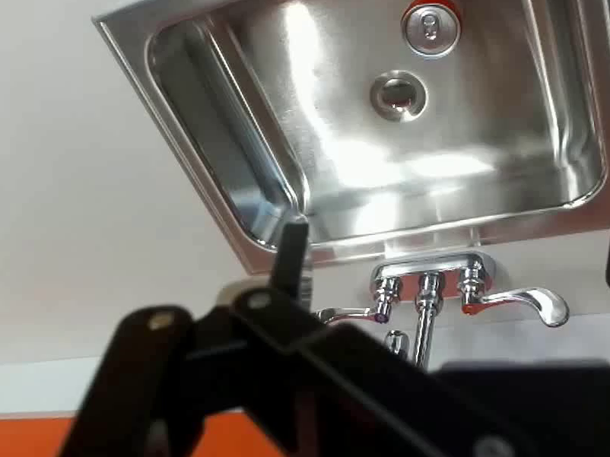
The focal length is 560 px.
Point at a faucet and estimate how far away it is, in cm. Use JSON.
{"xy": [436, 278], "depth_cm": 64.1}
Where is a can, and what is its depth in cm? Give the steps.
Location: (430, 20)
Opposite edges: (403, 14), (459, 11)
Span in the image = sqrt((459 - 403)^2 + (14 - 11)^2) = 56 px
Physical span ≈ 4.9 cm
Distance = focal length * physical span / span in the image = 560 * 4.9 / 56 = 49.0 cm
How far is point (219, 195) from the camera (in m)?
0.659
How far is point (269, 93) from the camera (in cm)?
68.3
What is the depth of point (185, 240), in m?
0.728
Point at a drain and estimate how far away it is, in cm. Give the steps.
Location: (396, 88)
Opposite edges: (370, 95), (425, 95)
Span in the image = 425 - 370 = 55 px
Physical span ≈ 6.4 cm
Distance = focal length * physical span / span in the image = 560 * 6.4 / 55 = 65.2 cm
